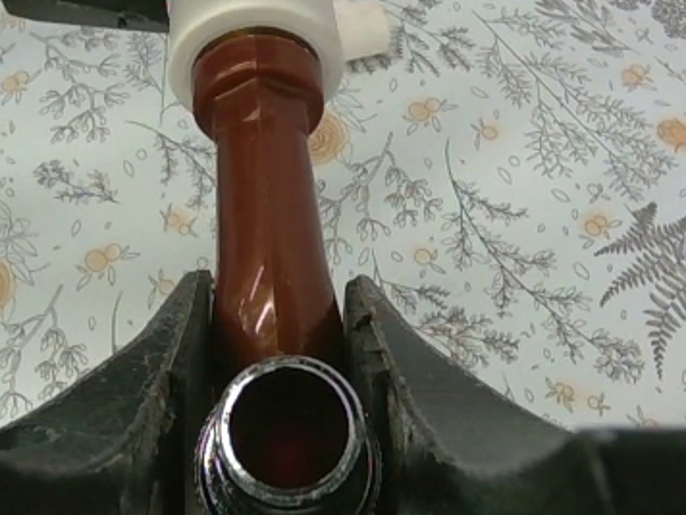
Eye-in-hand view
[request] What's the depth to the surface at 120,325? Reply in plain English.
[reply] The surface at 120,325 sits 15.0 inches from the camera.
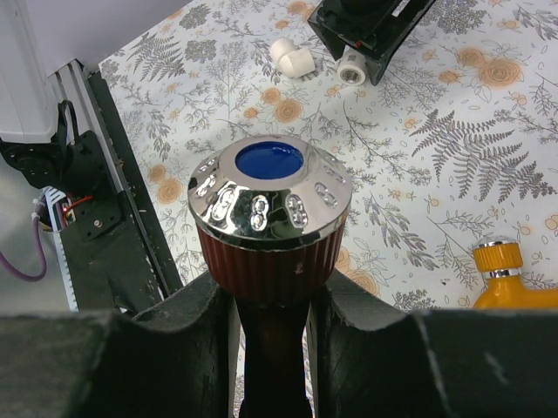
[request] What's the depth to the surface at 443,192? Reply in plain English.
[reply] The surface at 443,192 sits 14.8 inches from the camera.
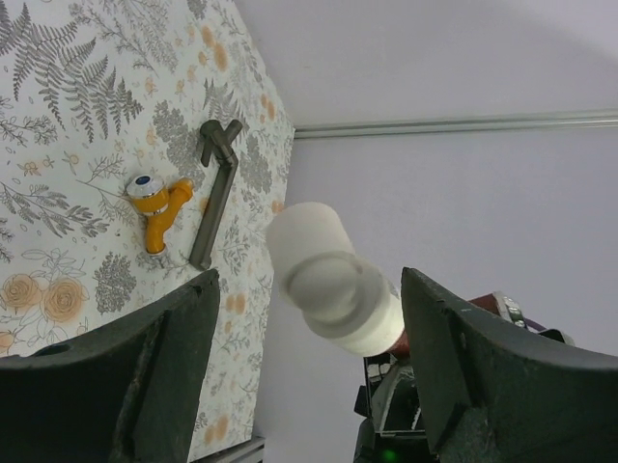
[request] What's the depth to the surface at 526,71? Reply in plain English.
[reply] The surface at 526,71 sits 28.9 inches from the camera.
